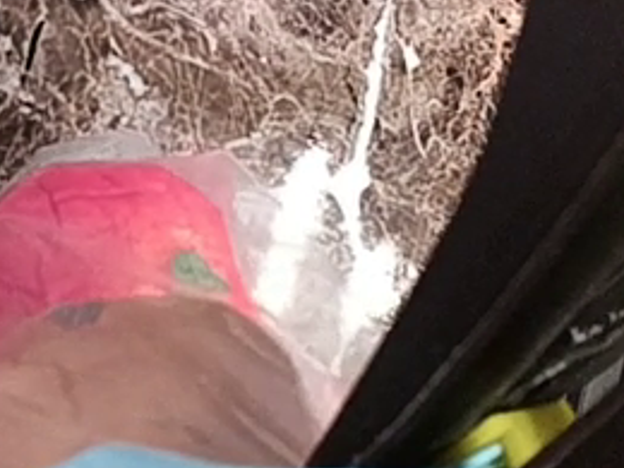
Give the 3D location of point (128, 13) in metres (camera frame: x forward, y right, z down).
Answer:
(0.251, -0.058, -0.070)

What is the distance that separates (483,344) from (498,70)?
283 mm

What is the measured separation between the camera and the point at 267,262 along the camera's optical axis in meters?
0.26

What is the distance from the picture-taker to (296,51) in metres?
0.28

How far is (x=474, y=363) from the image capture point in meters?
0.06

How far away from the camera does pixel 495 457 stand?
0.07m

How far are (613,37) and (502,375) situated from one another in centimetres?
2.6

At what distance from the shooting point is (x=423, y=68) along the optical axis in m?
0.30

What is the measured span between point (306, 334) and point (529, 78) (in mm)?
223

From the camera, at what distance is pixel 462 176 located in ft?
1.00

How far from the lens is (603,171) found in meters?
0.05

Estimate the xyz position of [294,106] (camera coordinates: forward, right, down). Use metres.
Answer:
(0.275, -0.006, -0.043)

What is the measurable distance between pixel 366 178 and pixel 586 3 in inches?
9.46

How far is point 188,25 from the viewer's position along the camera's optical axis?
0.26 m

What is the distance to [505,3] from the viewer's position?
32.8cm

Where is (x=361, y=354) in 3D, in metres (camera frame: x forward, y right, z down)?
(0.276, 0.017, 0.040)
